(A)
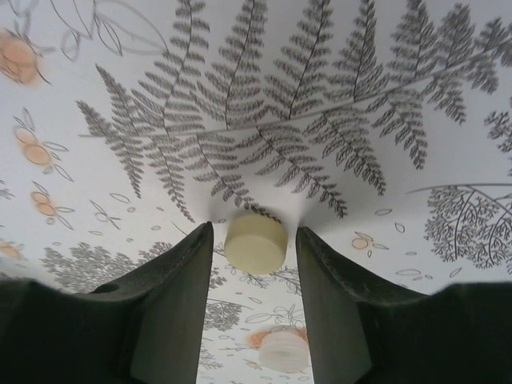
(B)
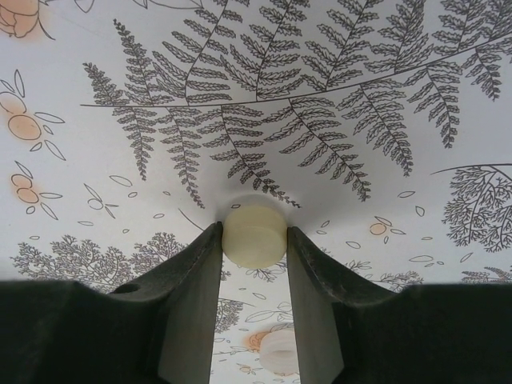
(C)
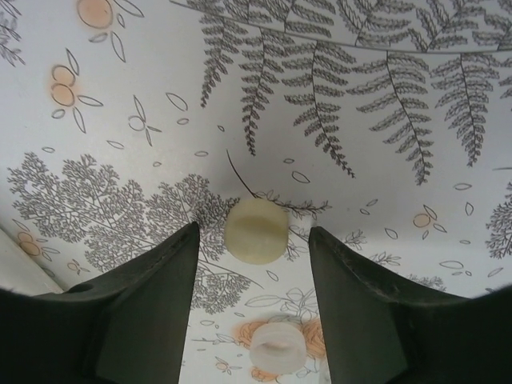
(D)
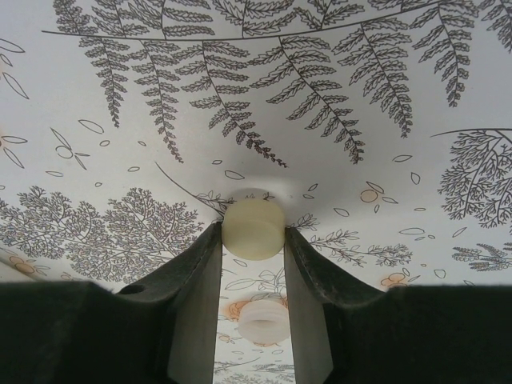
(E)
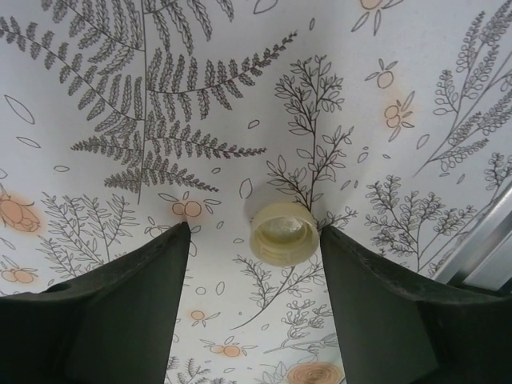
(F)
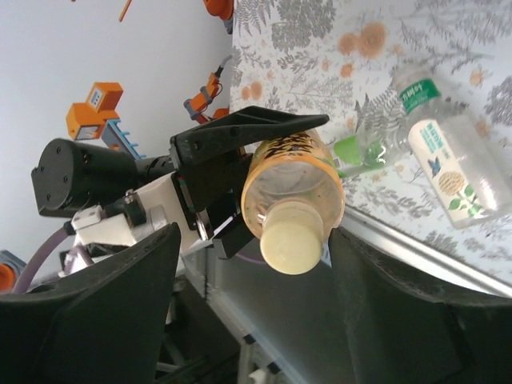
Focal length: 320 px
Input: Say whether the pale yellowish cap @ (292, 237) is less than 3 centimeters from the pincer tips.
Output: yes
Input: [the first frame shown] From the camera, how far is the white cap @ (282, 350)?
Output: 22.3 centimeters
